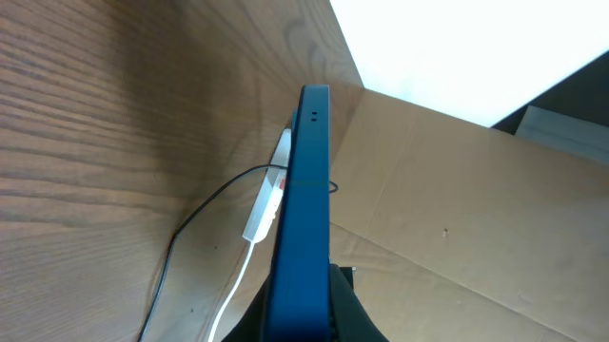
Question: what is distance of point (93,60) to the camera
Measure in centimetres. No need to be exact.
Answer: 20 centimetres

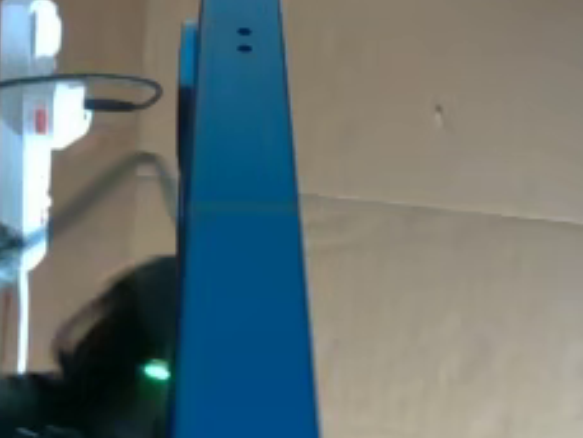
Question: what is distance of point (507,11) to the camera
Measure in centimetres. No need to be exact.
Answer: 97 centimetres

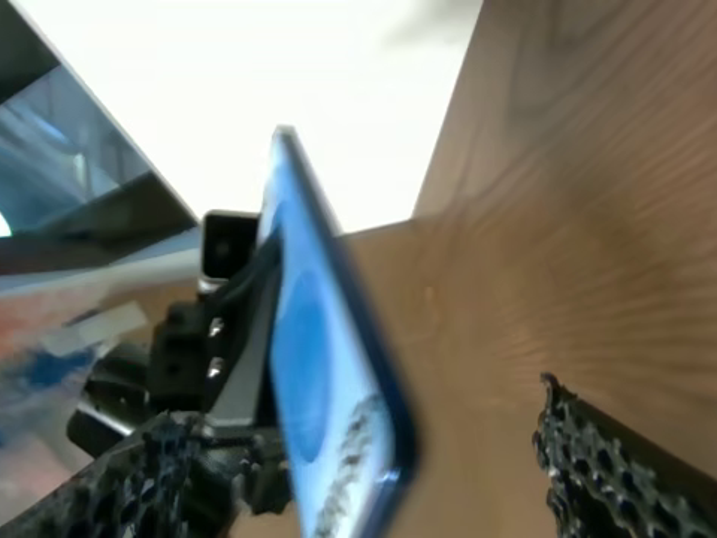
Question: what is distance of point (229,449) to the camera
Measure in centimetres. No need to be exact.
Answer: 22 centimetres

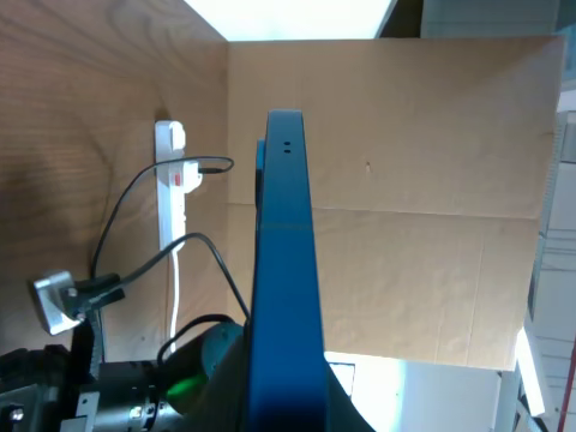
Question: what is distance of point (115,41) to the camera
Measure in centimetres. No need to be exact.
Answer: 47 centimetres

